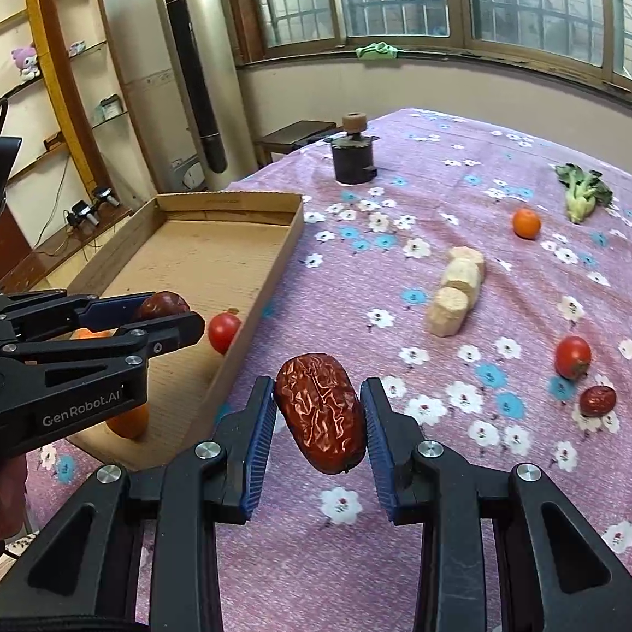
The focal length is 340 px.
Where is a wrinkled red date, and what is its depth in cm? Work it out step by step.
Position in the image: (317, 400)
Endpoints: (289, 429), (356, 396)
Span in pixels = √((356 − 289)² + (429 − 396)²) = 75 px
Real span ≈ 2.5 cm
Distance from the camera = focal length × real span / span in pixels = 340 × 2.5 / 75 = 11.3 cm
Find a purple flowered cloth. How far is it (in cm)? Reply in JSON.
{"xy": [436, 200], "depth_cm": 35.4}
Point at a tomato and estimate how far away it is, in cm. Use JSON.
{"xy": [572, 353], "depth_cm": 17.9}
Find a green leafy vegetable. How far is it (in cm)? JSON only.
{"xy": [587, 190], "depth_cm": 32.1}
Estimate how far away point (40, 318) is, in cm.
13.3
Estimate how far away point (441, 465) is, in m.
0.07
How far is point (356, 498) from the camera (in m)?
0.17
